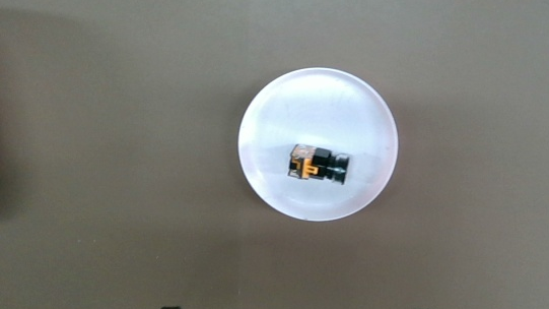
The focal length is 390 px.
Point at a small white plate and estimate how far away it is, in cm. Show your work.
Pixel: (321, 108)
Opposite edges: (238, 144), (397, 144)
Apparent size = 397 - 238 = 159 px
Actual size ~ 18.6 cm
Depth = focal length * actual size / apparent size = 390 * 18.6 / 159 = 45.6 cm
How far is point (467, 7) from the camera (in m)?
0.427
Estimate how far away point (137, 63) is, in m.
0.445
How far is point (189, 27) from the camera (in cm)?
43.3
